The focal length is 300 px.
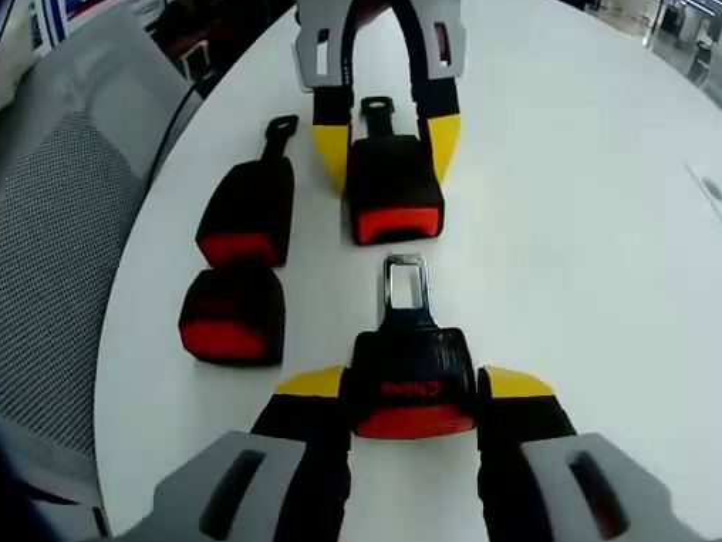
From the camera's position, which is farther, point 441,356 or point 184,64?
point 184,64

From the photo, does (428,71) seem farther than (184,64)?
No

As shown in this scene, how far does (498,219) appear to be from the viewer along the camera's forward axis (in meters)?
0.17

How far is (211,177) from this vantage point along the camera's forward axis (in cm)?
22.1

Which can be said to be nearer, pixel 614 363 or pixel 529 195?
pixel 614 363

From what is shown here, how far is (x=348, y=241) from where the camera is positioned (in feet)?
0.58

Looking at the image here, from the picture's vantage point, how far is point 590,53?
316mm

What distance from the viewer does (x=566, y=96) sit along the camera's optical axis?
251mm

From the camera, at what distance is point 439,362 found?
0.371ft

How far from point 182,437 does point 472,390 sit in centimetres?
14.5

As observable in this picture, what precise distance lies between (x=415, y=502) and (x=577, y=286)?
0.15m

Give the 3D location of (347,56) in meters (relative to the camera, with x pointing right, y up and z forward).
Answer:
(-0.011, 0.116, 0.134)

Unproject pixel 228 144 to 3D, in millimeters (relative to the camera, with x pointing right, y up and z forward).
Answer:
(-127, 113, 244)

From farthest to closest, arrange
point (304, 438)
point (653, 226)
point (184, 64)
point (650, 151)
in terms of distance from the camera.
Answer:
point (184, 64) → point (650, 151) → point (653, 226) → point (304, 438)

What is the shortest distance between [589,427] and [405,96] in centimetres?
30.6

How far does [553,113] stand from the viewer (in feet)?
0.78

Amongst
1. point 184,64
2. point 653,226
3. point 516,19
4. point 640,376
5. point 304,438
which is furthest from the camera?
point 184,64

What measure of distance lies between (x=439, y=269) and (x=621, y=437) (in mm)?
145

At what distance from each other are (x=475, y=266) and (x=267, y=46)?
1.651 ft

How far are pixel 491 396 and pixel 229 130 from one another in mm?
303

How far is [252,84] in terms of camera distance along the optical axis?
0.31 metres

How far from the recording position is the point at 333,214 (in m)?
0.19

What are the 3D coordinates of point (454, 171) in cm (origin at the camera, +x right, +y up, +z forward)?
(6.6, 7.1, 20.0)
